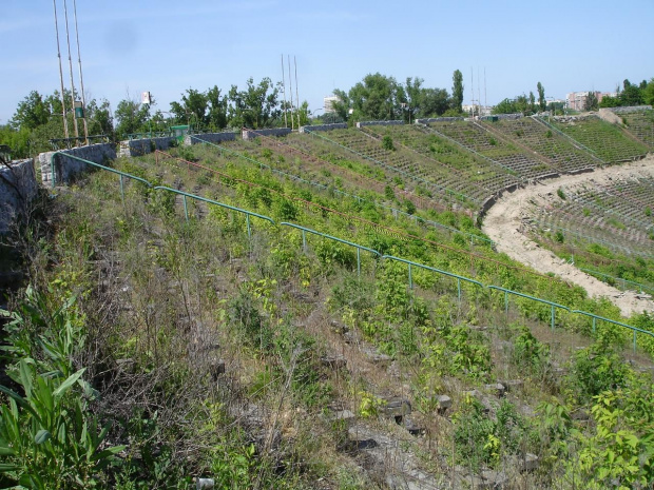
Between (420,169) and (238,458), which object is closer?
(238,458)

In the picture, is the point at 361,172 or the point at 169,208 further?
the point at 361,172

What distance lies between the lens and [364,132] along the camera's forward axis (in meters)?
46.9

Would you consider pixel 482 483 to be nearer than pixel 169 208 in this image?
Yes

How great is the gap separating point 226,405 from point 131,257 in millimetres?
3515

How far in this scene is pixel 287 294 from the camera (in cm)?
907

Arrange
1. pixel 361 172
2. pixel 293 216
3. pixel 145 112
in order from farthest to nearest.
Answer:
pixel 145 112 > pixel 361 172 > pixel 293 216

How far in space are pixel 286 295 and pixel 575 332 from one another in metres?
7.54

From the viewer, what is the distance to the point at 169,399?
4.88 meters

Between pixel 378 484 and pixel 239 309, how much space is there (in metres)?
3.01

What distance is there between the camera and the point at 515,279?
1809cm

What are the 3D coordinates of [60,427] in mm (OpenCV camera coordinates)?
(-1596, 1093, 3496)

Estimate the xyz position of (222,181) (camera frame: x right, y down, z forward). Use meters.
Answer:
(-3.29, -1.98, 18.28)

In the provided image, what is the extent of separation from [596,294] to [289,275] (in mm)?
15919

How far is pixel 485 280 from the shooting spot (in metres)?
16.0

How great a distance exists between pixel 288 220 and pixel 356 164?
2114 cm

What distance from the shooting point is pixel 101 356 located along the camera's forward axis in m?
5.09

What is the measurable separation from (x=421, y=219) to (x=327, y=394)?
20376 mm

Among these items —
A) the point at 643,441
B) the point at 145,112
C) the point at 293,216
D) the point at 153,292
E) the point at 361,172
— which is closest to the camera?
the point at 643,441

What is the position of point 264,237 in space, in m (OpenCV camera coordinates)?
(-1.19, -0.14, 11.05)

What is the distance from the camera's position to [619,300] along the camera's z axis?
21688mm

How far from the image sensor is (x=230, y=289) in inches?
342

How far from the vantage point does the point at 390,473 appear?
493 cm
